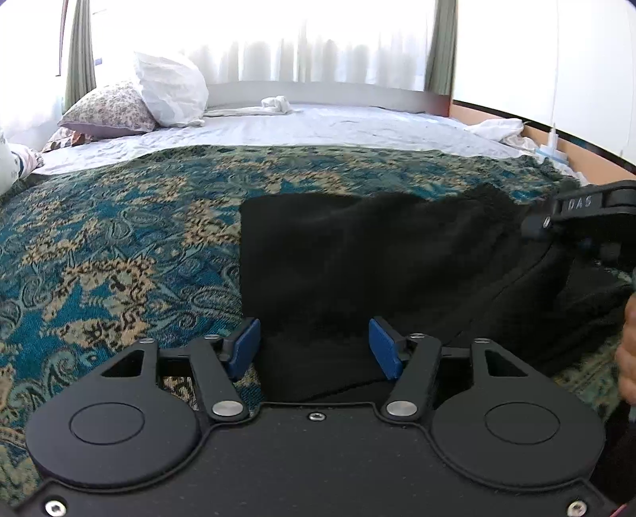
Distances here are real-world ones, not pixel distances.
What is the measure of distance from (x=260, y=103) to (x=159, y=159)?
1193 mm

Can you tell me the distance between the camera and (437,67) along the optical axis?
1528 millimetres

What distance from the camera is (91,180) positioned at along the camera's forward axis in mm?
443

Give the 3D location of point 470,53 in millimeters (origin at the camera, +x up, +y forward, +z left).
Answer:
(1117, 1245, -875)

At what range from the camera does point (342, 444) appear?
0.051m

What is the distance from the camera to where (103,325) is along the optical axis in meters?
0.169

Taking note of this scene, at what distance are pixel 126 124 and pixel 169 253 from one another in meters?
0.944

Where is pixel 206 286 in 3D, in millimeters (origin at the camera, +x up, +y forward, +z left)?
(-29, 217, 86)

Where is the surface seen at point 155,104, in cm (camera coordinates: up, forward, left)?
(52.6, 86.6, 58.5)

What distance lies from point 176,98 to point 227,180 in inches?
29.89

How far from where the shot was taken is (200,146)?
563 mm

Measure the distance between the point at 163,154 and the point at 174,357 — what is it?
57.3cm

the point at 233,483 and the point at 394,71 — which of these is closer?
the point at 233,483

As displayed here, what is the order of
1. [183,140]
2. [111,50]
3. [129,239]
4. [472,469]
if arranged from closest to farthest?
[472,469] → [129,239] → [183,140] → [111,50]

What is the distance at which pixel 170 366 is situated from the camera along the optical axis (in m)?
0.084

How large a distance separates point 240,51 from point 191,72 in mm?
529

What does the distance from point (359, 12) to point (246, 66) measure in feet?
2.481

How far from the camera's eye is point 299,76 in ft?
4.916

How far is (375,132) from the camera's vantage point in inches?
33.39

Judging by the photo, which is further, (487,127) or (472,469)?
(487,127)

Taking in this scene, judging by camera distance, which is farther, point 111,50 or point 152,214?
point 111,50

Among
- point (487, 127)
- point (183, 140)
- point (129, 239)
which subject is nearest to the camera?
point (129, 239)

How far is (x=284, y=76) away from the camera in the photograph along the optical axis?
1486 millimetres
